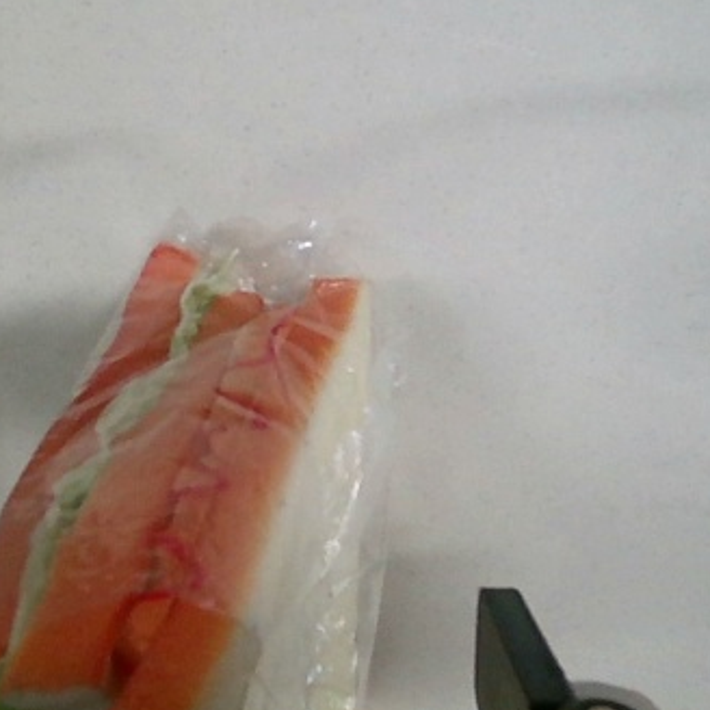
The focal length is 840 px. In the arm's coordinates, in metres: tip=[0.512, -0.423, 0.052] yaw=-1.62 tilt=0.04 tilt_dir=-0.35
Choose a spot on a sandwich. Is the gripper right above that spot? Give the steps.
Sandwich: pixel (187, 533)
Going straight down, the gripper lands at: (248, 607)
Gap right in the picture ≈ -0.006 m
Gap up in the picture ≈ 0.028 m
Picture right, in the arm's axes = (cos(yaw), sin(yaw)) = (cos(-1.62), sin(-1.62)) = (-0.049, -0.999)
Picture up, in the arm's axes = (-sin(yaw), cos(yaw)) = (0.999, -0.049)
Move = gap right × picture right + gap up × picture up = -0.006 × (-0.049, -0.999) + 0.028 × (0.999, -0.049) = (0.028, 0.005) m
New position = tip + move = (0.512, -0.423) + (0.028, 0.005) = (0.540, -0.418) m
Length of the move = √(0.028² + 0.005²) = 0.028 m
Lined up (within 0.02 m)? 0.028 ≥ 0.02, so no
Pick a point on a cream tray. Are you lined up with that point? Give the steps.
Cream tray: pixel (587, 133)
Going straight down, the gripper lands at: (248, 607)
Gap right in the picture ≈ 0.079 m
Gap up in the picture ≈ 0.095 m
Picture right, in the arm's axes = (cos(yaw), sin(yaw)) = (cos(-1.62), sin(-1.62)) = (-0.049, -0.999)
Picture up, in the arm's axes = (-sin(yaw), cos(yaw)) = (0.999, -0.049)
Move = gap right × picture right + gap up × picture up = 0.079 × (-0.049, -0.999) + 0.095 × (0.999, -0.049) = (0.091, -0.084) m
New position = tip + move = (0.512, -0.423) + (0.091, -0.084) = (0.603, -0.507) m
Length of the move = √(0.091² + (-0.084)²) = 0.124 m
Lined up (within 0.02 m)? 0.124 ≥ 0.02, so no
